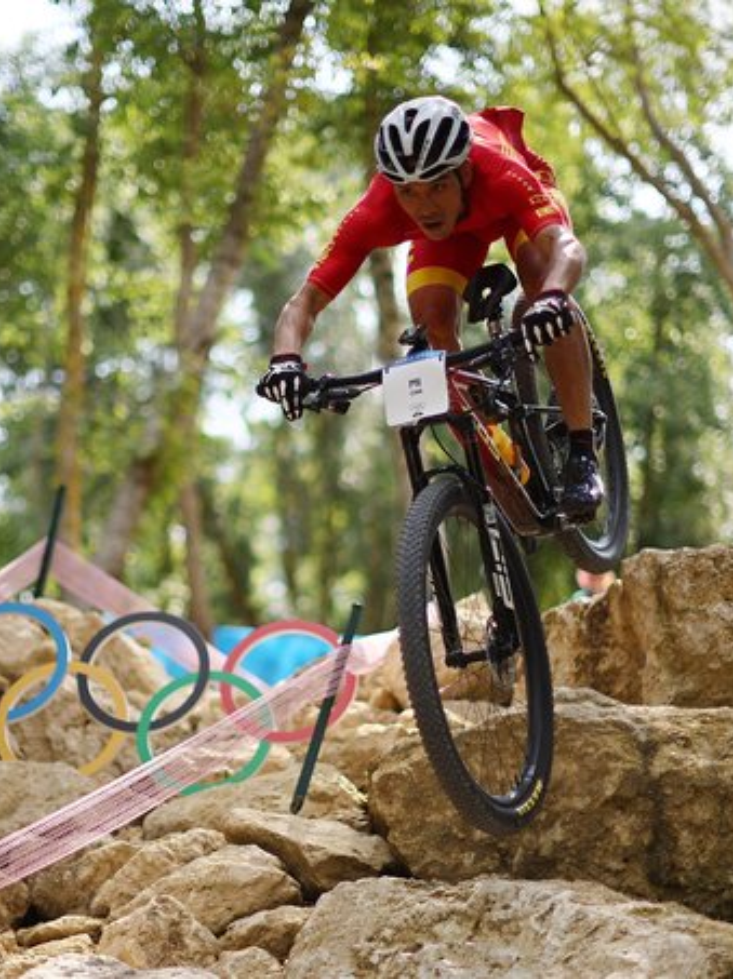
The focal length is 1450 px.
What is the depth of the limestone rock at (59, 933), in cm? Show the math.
Edges: (16, 934), (102, 926)
Real size ≈ 32.9 cm
Size in the image = √((102 − 16)² + (934 − 926)²) = 86 px
Depth = focal length × real size / size in the image = 1450 × 32.9 / 86 = 554.7 cm
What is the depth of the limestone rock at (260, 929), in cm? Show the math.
Edges: (220, 947), (312, 908)
Real size ≈ 35.6 cm
Size in the image = √((312 − 220)² + (947 − 908)²) = 100 px
Depth = focal length × real size / size in the image = 1450 × 35.6 / 100 = 516.2 cm
